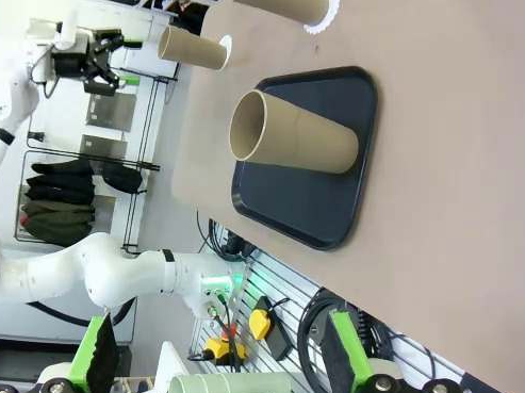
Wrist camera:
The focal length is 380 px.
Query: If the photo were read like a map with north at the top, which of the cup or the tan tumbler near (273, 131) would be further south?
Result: the tan tumbler
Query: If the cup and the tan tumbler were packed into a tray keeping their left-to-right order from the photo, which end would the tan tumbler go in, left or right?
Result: right
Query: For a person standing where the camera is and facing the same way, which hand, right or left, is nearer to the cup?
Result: left
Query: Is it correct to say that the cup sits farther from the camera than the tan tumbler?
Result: yes
